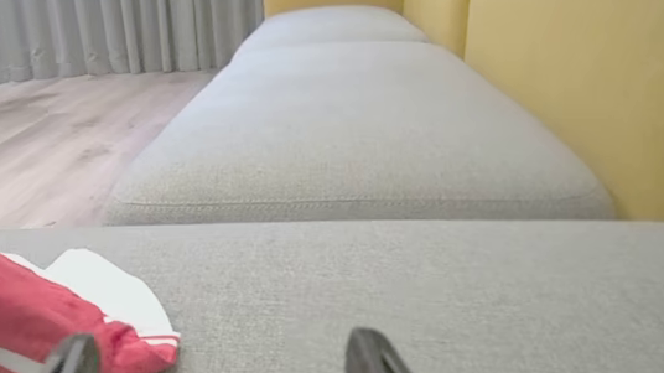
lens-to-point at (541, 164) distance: 28.4 in
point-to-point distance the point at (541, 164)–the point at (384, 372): 26.1 in
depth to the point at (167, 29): 147.5 in
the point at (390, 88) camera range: 40.4 in
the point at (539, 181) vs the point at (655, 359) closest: The point at (655, 359)
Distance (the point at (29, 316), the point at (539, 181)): 22.7 in
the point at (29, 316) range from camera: 8.6 in
